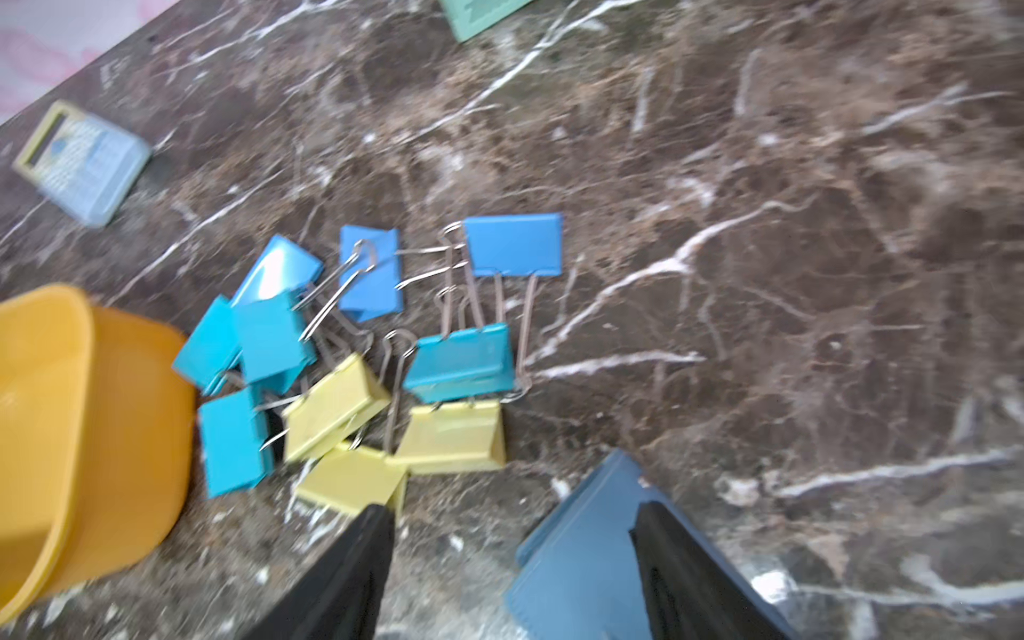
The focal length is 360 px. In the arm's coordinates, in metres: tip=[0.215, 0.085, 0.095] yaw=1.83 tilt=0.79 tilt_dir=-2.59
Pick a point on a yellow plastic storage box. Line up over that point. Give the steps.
Yellow plastic storage box: pixel (111, 421)
Spot straight below the gripper: (559, 484)
Error right in the picture ~ -0.234 m
Error up in the picture ~ 0.026 m
Picture right, in the arm's axes = (cos(yaw), sin(yaw)) = (cos(1.83), sin(1.83)) = (-0.256, 0.967)
Picture up, in the arm's axes = (-sin(yaw), cos(yaw)) = (-0.967, -0.256)
Move = error right * picture right + error up * picture up = -0.234 * (-0.256, 0.967) + 0.026 * (-0.967, -0.256) = (0.035, -0.233) m
New position = tip + move = (0.215, 0.085) + (0.035, -0.233) = (0.250, -0.148) m
Distance to move = sqrt(0.035**2 + (-0.233)**2) = 0.236 m
Lined up to begin with (within 0.02 m)? 0.236 >= 0.02, so no
